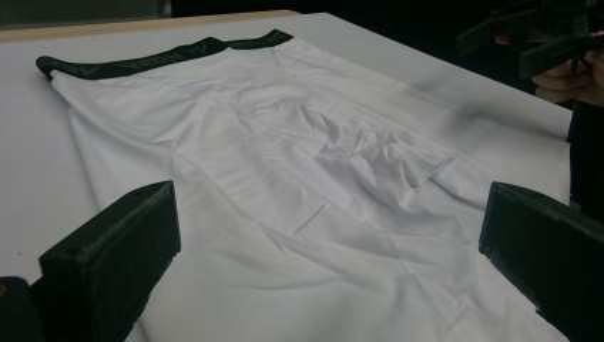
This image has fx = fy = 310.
| pixel (140, 237) depth | 68 mm |
| pixel (319, 311) depth | 159 mm |
| pixel (160, 154) depth | 223 mm |
| pixel (436, 156) depth | 273 mm |
| pixel (326, 305) depth | 163 mm |
| pixel (267, 84) depth | 342 mm |
| pixel (510, 301) distance from viewpoint | 183 mm |
| straight-line distance pixel (326, 305) to pixel (510, 301) | 114 mm |
